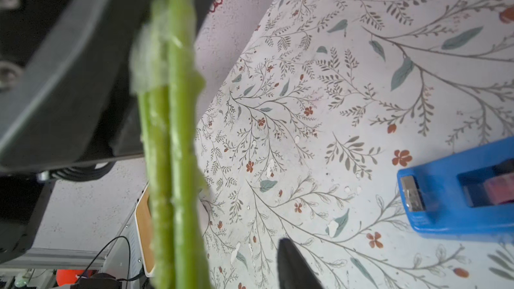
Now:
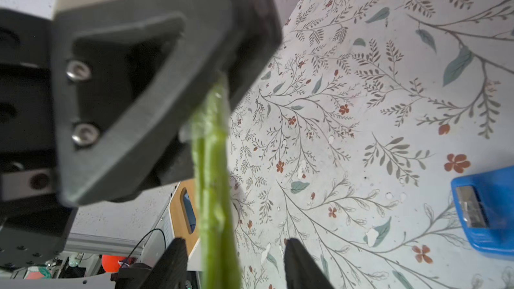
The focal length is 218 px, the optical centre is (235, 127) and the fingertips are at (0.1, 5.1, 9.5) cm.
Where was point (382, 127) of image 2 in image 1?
[341, 127]
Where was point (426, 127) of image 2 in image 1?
[377, 127]
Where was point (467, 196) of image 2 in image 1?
[409, 185]
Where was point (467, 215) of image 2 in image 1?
[409, 201]
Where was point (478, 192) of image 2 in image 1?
[417, 181]
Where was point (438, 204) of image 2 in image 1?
[387, 195]
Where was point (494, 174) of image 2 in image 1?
[429, 165]
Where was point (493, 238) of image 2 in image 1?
[428, 220]
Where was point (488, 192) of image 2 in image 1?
[424, 180]
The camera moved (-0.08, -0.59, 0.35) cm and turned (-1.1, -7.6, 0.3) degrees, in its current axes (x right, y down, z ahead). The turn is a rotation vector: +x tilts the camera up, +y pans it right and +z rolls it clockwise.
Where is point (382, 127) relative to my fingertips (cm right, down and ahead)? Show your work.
Match in image 1: (341, 127)
Lens distortion: small
With the camera's turn undone = (341, 127) rotated by (1.1, 7.6, -0.3) degrees = (379, 122)
Shift in y = 122 - 127 = -5 px, too small to triangulate
Depth: about 25.2 cm
Right of the camera = (x - centre x) * depth / focal length = (382 - 235) * 25.2 / 218 = 17.0 cm
Down from the camera = (y - centre y) * depth / focal length = (127 - 127) * 25.2 / 218 = 0.0 cm
Offset = (right, down, depth) - fingertips = (17.0, 0.0, 25.2) - (0.1, 5.1, 9.5) = (16.9, -5.1, 15.7) cm
Would the fingertips close on that exact spot? no
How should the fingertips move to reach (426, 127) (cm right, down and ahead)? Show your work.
Match in image 1: (377, 127)
Lens distortion: small
With the camera's turn undone = (377, 127) rotated by (1.1, 7.6, -0.3) degrees = (422, 122)
Shift in y = 122 - 127 = -5 px, too small to triangulate
Depth: about 21.8 cm
Right of the camera = (x - centre x) * depth / focal length = (426 - 235) * 21.8 / 218 = 19.1 cm
Down from the camera = (y - centre y) * depth / focal length = (127 - 127) * 21.8 / 218 = 0.0 cm
Offset = (right, down, depth) - fingertips = (19.1, 0.0, 21.8) - (0.1, 5.1, 9.5) = (19.0, -5.1, 12.3) cm
Would the fingertips close on that exact spot? no
